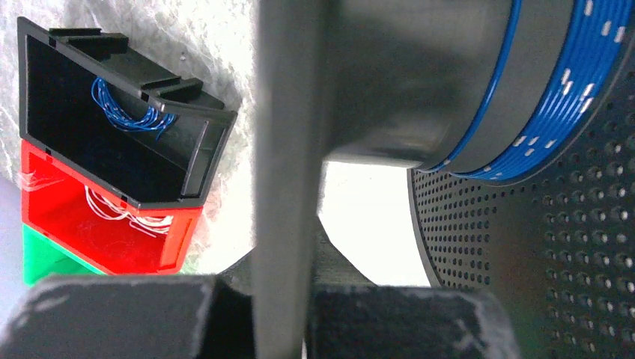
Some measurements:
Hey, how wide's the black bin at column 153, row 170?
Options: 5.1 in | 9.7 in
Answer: 5.1 in
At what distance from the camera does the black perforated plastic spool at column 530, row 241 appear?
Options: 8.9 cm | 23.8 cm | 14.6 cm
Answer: 8.9 cm
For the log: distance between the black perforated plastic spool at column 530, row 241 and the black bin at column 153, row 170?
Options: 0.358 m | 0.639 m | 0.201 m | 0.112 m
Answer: 0.358 m
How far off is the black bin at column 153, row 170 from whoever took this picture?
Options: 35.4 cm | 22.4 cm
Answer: 35.4 cm
